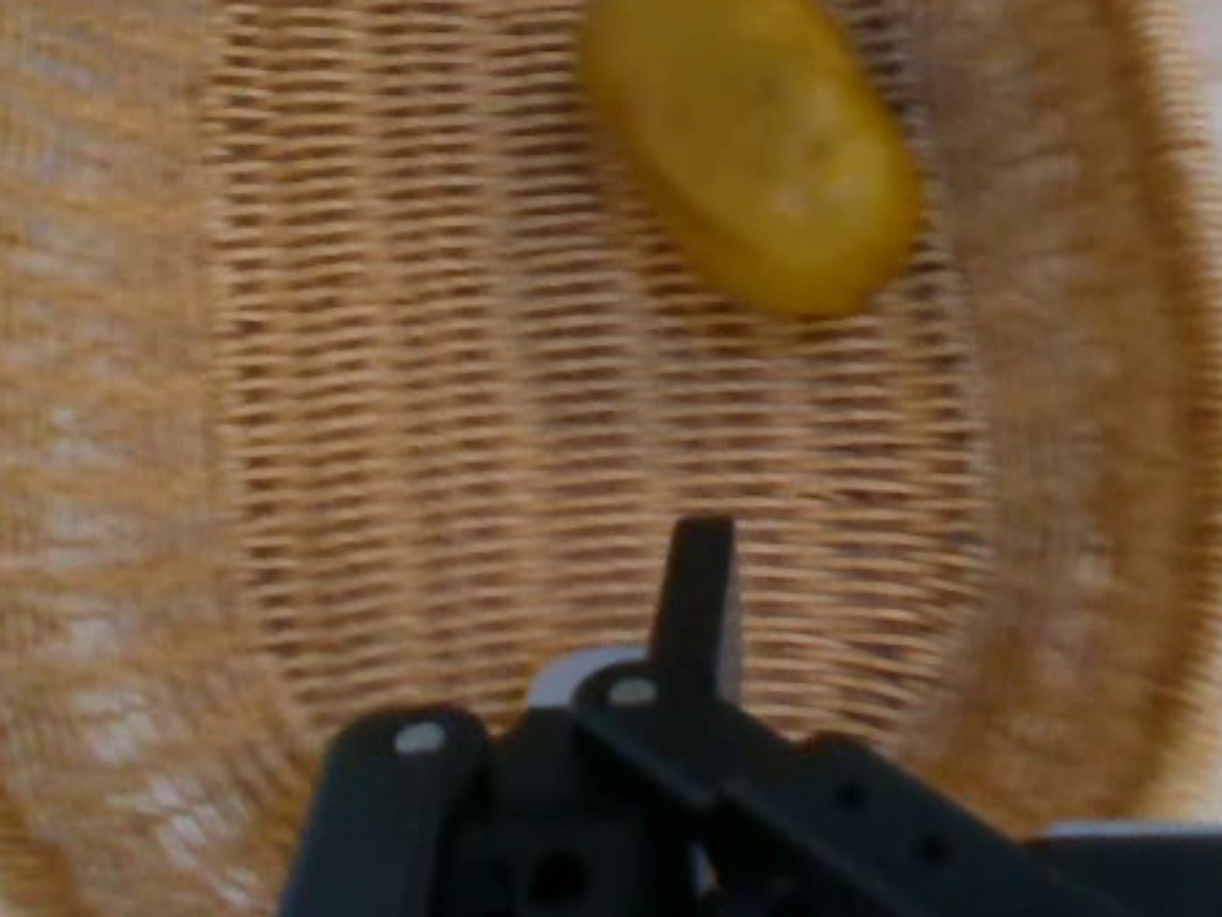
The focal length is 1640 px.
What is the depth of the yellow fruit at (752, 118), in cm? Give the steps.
Actual size ≈ 5.0 cm
Edge pixels: (644, 187), (852, 57)
Size in the image = √((852 − 644)² + (187 − 57)²) = 245 px
Distance from the camera = focal length × actual size ÷ size in the image = 1640 × 5.0 ÷ 245 = 33.5 cm
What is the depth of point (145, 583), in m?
0.35
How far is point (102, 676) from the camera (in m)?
0.34
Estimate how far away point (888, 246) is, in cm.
33.1
